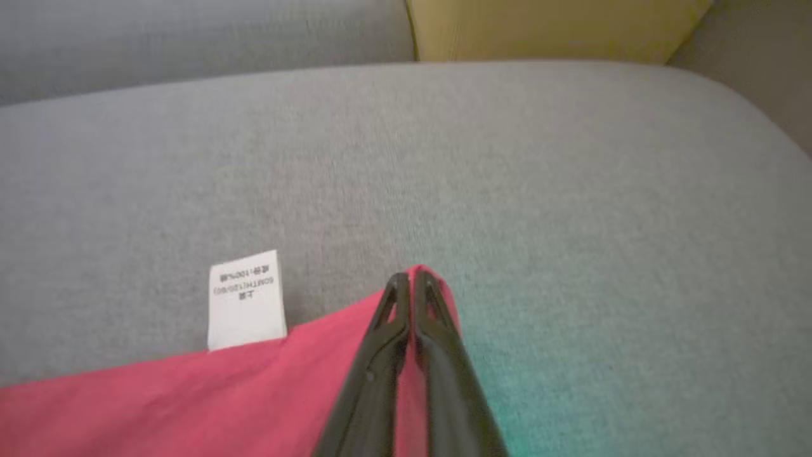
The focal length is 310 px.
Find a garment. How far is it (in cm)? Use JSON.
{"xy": [238, 400], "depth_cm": 10.4}
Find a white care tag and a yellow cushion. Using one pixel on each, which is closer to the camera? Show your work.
White care tag: pixel (246, 310), depth ≈ 11.6 cm
Yellow cushion: pixel (635, 30), depth ≈ 31.5 cm
Depths: 11.6 < 31.5
Answer: white care tag
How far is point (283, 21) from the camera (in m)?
0.306
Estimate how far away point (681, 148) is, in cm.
19.3
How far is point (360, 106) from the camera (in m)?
0.196
